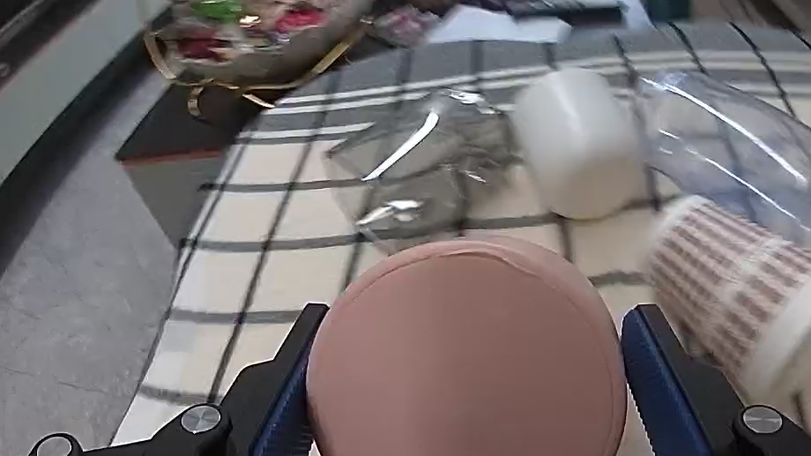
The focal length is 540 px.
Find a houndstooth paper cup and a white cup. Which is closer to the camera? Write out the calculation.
Houndstooth paper cup: at (762, 303), depth ~ 18.8 cm
White cup: at (576, 137), depth ~ 28.3 cm
Compare the depths: 18.8 < 28.3
Answer: houndstooth paper cup
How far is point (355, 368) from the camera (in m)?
0.090
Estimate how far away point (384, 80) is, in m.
0.449
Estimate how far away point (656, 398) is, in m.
0.088
